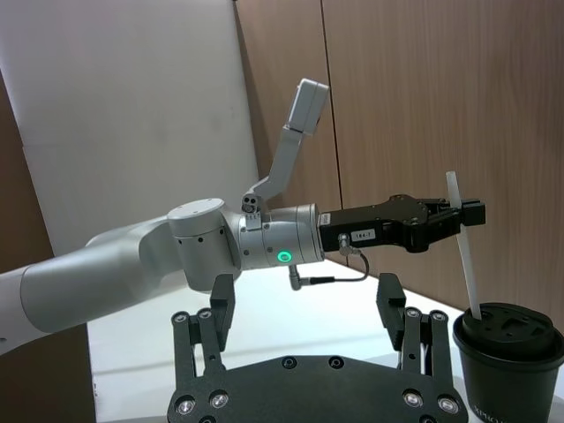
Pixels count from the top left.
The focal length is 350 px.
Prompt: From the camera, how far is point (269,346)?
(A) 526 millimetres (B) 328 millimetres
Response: (A)

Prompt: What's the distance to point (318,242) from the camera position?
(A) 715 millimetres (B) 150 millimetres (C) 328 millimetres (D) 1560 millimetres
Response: (C)

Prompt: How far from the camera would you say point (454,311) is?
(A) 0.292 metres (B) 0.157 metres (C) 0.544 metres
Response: (C)

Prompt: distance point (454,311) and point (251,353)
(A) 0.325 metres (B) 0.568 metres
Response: (A)

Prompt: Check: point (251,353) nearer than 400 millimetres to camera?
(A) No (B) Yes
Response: (A)

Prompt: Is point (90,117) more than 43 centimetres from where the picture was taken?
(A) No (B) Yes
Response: (B)

